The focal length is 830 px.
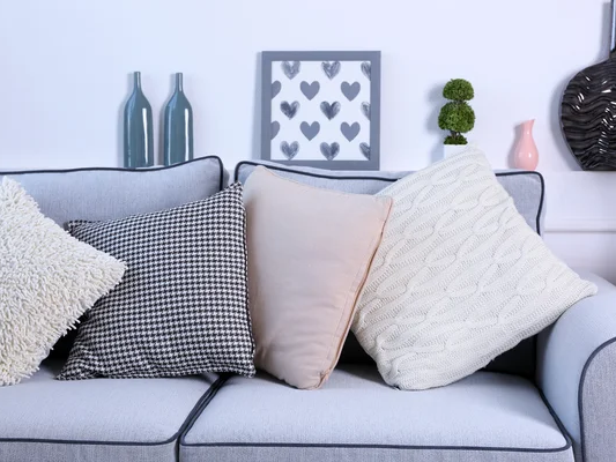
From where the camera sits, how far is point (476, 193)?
1905 millimetres

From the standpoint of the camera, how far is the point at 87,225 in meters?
2.01

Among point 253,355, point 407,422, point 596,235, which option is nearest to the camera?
point 407,422

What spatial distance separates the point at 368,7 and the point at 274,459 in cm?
169

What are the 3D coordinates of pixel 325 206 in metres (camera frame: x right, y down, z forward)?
(0.04, -0.06, 1.87)

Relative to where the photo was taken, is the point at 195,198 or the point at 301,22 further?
the point at 301,22

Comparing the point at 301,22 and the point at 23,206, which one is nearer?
the point at 23,206

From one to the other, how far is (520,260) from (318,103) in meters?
1.14

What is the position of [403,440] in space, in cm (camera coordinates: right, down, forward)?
(17, 38, 150)

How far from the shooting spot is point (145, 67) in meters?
2.80

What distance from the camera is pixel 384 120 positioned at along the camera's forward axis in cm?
275

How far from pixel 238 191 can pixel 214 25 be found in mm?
1023

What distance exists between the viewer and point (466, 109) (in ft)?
8.59

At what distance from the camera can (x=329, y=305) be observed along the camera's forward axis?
180 cm

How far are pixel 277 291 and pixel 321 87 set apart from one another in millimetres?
1085

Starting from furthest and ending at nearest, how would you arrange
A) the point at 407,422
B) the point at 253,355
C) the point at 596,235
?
the point at 596,235 > the point at 253,355 > the point at 407,422

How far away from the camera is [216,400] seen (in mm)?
1705

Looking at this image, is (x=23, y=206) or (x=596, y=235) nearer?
(x=23, y=206)

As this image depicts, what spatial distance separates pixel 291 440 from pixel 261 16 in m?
1.65

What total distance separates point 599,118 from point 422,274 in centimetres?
111

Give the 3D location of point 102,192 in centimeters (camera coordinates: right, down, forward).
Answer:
(-52, -10, 209)

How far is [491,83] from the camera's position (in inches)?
106

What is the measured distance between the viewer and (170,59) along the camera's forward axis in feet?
9.15
